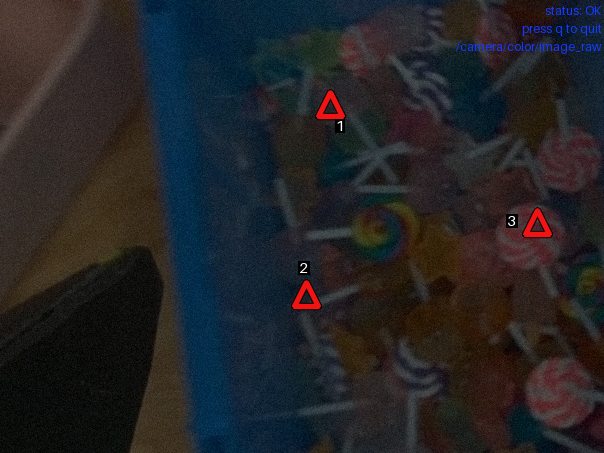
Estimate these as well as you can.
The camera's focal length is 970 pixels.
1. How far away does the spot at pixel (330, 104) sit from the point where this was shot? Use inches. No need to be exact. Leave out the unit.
15
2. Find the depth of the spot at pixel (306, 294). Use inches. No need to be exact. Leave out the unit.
15
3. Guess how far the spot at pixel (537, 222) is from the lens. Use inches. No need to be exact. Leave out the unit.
13
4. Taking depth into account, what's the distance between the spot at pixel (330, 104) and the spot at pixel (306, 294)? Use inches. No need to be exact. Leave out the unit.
3
